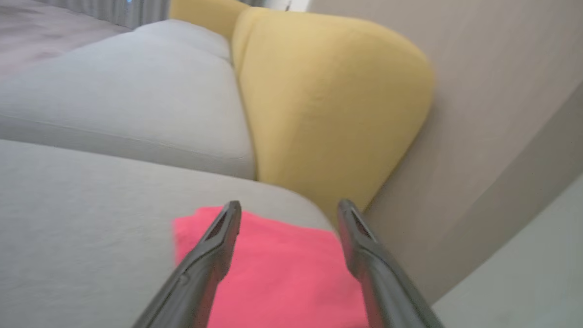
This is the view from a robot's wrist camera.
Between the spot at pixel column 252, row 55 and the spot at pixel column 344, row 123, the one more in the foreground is the spot at pixel column 344, row 123.
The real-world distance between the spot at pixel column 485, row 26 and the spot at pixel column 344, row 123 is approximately 34.5 cm.
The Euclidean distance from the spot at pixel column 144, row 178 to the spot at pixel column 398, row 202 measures 54.6 cm.
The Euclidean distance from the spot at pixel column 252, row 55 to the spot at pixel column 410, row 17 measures 68.0 cm.
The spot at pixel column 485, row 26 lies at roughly 50.0 cm from the camera.
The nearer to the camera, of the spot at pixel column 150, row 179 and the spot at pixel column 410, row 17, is the spot at pixel column 150, row 179.
